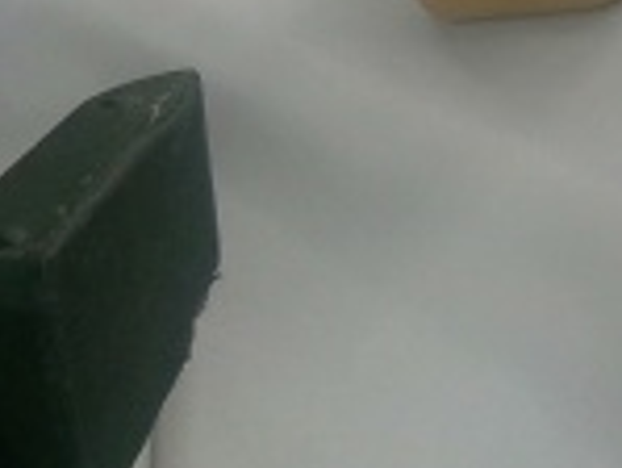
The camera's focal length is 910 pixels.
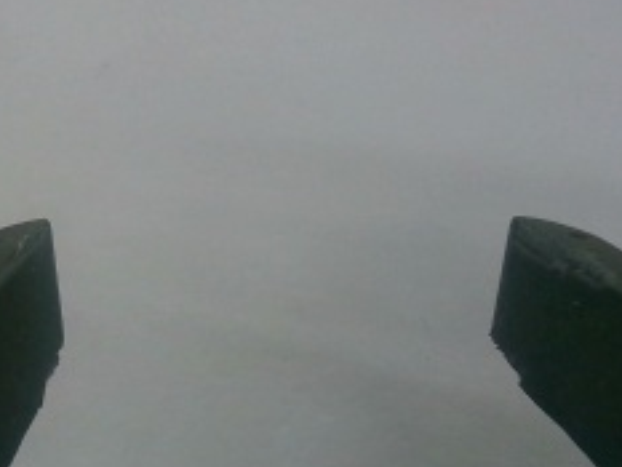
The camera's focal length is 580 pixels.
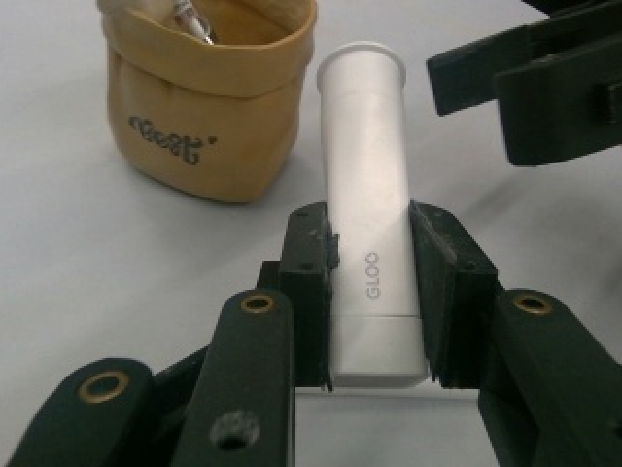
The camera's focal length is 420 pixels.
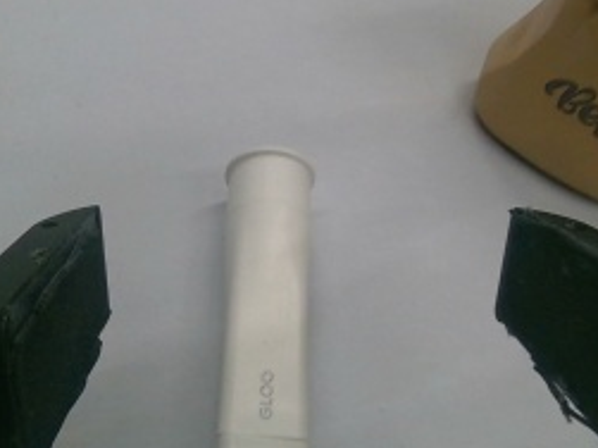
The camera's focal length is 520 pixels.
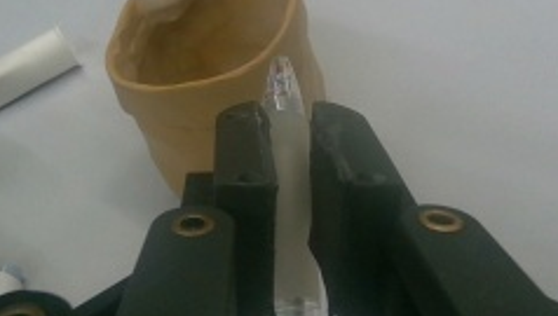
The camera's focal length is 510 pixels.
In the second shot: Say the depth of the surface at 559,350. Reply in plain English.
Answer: From the lens, the surface at 559,350 is about 8.8 cm away.
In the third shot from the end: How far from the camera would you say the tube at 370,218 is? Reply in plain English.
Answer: The distance from the camera to the tube at 370,218 is 8.7 cm.
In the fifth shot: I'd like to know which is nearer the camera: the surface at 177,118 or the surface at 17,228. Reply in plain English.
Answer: The surface at 177,118 and the surface at 17,228 differ in depth, and the closer of them is the surface at 177,118.
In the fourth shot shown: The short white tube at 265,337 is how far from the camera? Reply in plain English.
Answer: The distance between the lens and the short white tube at 265,337 is 12.1 cm.
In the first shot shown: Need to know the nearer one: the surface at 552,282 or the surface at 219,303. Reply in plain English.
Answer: Between the surface at 552,282 and the surface at 219,303, the one more in the foreground is the surface at 552,282.
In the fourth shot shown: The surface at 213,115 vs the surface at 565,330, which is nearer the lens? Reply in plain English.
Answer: Between the surface at 213,115 and the surface at 565,330, the one closer to the camera is the surface at 565,330.
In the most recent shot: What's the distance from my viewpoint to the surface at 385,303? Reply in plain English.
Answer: The surface at 385,303 is at a depth of 8.0 cm.
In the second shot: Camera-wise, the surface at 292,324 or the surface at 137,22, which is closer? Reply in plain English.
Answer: Of the two, the surface at 292,324 and the surface at 137,22, the one nearest the camera is the surface at 292,324.
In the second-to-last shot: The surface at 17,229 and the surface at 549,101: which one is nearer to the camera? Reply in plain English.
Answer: Between the surface at 549,101 and the surface at 17,229, the nearer to the camera turns out to be the surface at 17,229.
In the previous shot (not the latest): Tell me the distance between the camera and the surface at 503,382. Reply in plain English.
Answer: The surface at 503,382 sits 15.1 cm from the camera.
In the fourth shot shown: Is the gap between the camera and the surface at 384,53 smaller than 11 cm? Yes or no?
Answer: No.
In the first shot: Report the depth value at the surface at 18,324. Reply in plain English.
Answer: The distance from the camera to the surface at 18,324 comes out to 7.2 cm.
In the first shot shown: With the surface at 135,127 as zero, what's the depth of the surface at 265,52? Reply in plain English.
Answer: The depth gap between the surface at 135,127 and the farther surface at 265,52 is 14.7 cm.
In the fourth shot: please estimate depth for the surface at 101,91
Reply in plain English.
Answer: From the lens, the surface at 101,91 is about 18.0 cm away.
